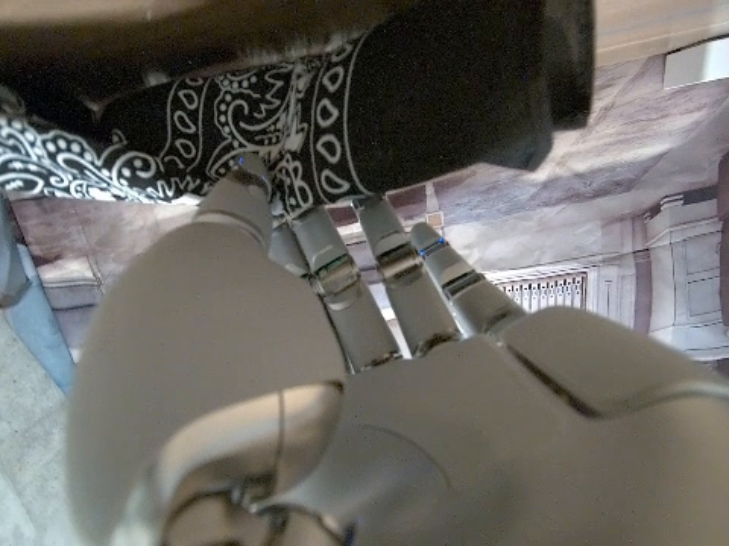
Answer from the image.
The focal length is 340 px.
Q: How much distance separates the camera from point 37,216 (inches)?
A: 27.2 in
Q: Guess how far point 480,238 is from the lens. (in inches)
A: 24.0 in
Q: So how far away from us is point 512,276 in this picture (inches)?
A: 24.4 in
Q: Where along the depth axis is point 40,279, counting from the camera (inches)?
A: 27.9 in
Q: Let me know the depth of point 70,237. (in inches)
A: 28.5 in
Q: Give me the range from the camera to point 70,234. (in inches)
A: 28.5 in
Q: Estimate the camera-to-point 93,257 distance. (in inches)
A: 28.8 in
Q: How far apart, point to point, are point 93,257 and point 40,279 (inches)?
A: 5.1 in
